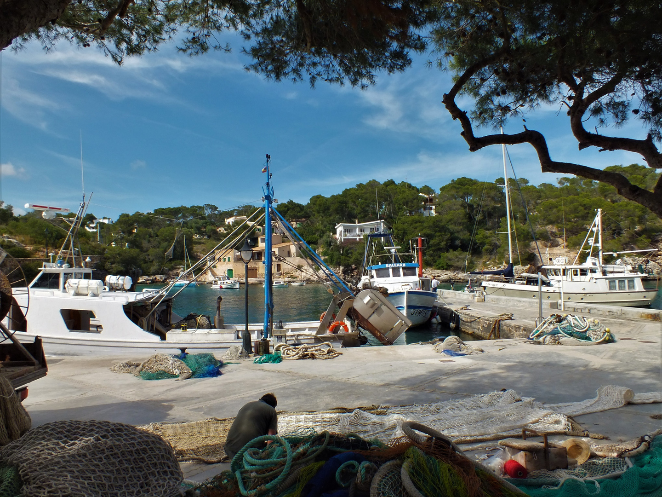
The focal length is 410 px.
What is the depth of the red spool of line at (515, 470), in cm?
304.7
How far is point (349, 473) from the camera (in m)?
2.58
